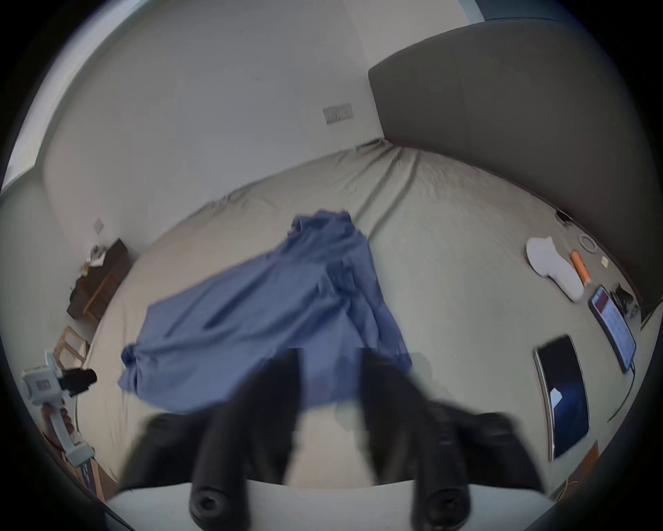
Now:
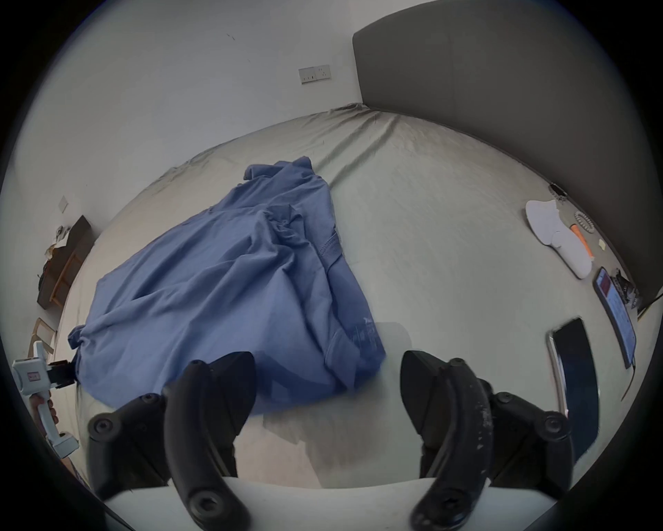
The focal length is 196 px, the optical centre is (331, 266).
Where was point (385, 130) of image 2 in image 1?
[409, 173]
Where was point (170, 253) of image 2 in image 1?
[233, 292]
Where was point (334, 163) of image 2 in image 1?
[369, 213]
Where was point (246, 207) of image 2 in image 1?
[301, 256]
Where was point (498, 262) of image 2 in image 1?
[498, 298]
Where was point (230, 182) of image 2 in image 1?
[277, 227]
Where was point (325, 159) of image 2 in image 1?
[361, 210]
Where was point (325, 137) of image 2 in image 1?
[357, 182]
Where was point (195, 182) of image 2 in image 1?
[241, 223]
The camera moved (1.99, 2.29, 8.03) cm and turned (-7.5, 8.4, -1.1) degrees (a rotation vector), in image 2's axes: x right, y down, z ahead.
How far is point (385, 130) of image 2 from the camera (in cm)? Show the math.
Match in image 1: (409, 173)
Lens distortion: too large to triangulate
Depth ≈ 45.7 cm
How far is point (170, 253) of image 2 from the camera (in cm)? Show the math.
Match in image 1: (233, 292)
Lens distortion: too large to triangulate
Depth ≈ 26.0 cm
